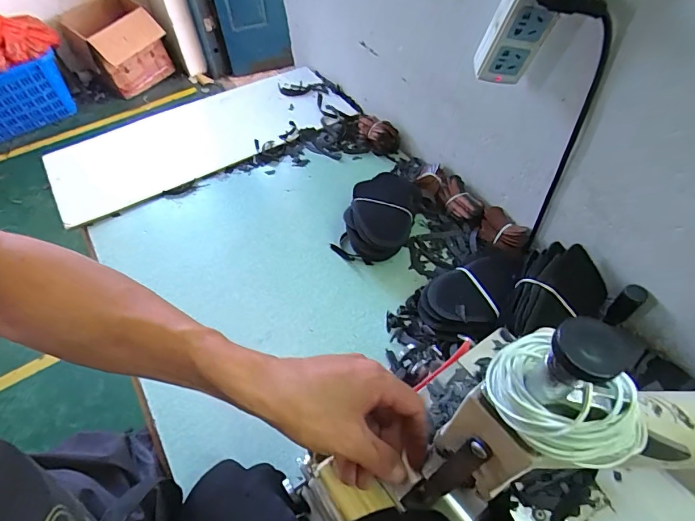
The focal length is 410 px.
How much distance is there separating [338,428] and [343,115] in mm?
656

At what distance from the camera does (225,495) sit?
40.3 cm

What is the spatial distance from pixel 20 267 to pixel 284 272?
0.349 m

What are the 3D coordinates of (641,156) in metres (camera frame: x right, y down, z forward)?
(0.303, -0.107, 0.427)

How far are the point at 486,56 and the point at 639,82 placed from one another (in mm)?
147

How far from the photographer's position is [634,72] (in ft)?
1.275

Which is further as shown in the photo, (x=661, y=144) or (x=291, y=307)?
(x=291, y=307)

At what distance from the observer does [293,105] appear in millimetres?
823

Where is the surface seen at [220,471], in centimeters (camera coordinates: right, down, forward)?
(-12.6, 20.9, 41.1)

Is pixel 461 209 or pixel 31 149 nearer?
pixel 461 209

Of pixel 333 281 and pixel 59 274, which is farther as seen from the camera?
pixel 333 281

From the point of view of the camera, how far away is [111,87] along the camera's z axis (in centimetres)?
209.7

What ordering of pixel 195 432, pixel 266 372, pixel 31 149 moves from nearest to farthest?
pixel 266 372 → pixel 195 432 → pixel 31 149

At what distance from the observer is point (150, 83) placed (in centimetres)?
207.1

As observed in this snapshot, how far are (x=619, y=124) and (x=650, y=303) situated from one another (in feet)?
0.718

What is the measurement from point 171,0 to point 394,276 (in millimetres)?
1901

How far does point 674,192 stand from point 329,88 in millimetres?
633

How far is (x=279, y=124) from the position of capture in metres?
0.829

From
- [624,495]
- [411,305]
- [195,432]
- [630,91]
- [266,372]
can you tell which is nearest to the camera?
[266,372]

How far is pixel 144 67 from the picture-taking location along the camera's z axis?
2041 millimetres

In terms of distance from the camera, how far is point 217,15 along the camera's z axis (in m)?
1.890

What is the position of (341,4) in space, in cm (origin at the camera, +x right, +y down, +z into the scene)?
(-1.1, -46.7, 75.5)

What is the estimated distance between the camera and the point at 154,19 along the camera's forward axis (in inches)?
77.69
